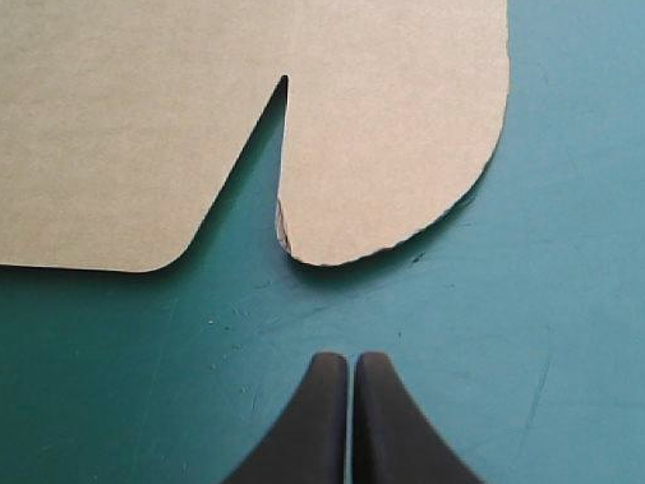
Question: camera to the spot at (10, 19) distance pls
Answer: 28.0 centimetres

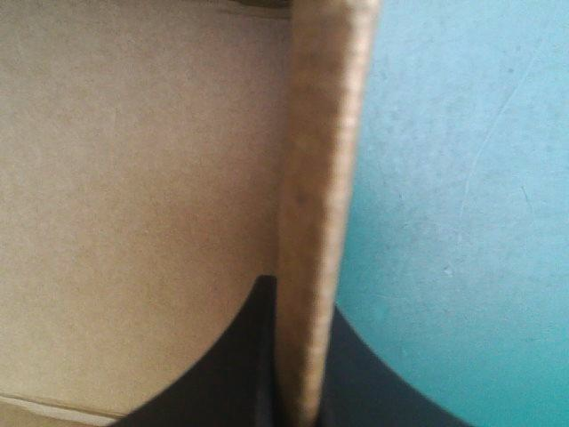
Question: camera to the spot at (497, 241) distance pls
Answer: 19.7 centimetres

